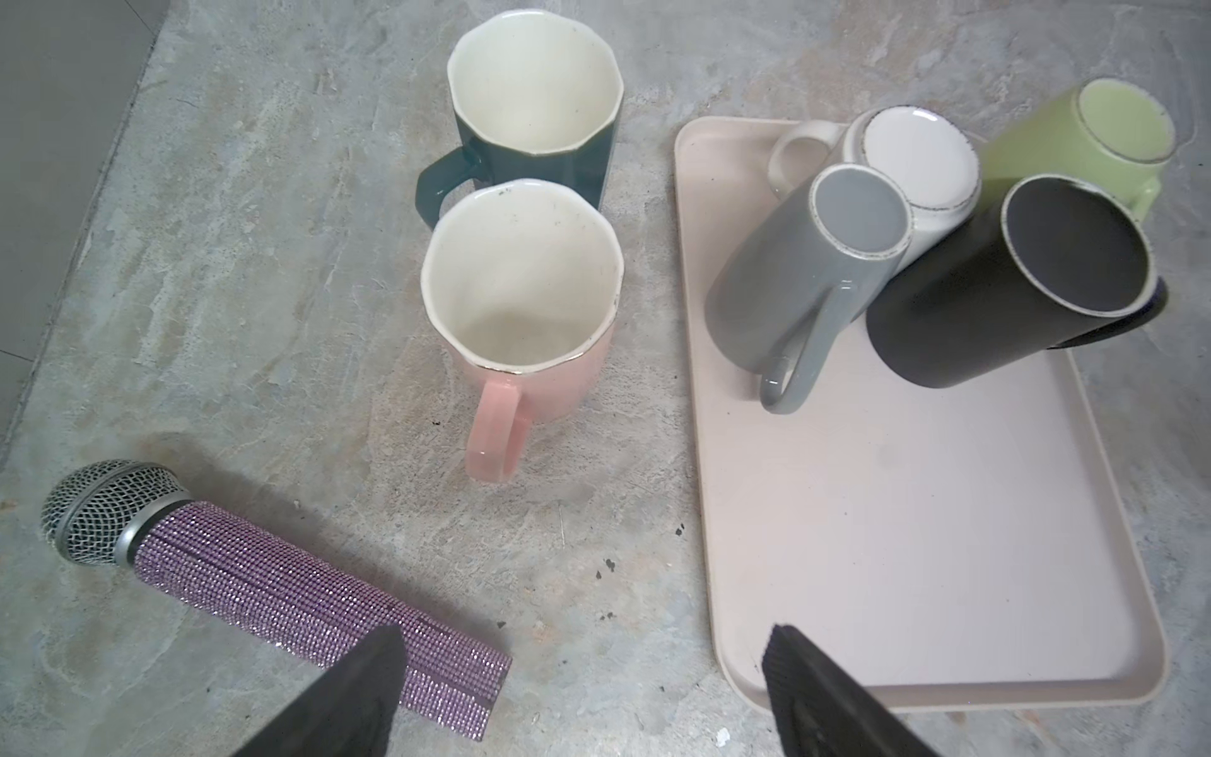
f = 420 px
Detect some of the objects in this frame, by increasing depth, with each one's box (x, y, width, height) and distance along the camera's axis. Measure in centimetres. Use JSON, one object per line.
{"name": "purple rhinestone microphone", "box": [42, 461, 469, 280], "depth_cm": 20.1}
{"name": "black mug", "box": [867, 175, 291, 213], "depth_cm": 20.9}
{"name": "dark teal mug", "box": [415, 9, 208, 219], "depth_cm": 22.1}
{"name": "gray mug", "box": [706, 163, 207, 251], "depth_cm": 23.0}
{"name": "white mug", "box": [768, 105, 213, 166], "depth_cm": 23.9}
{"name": "beige tray", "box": [675, 117, 492, 593], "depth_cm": 26.5}

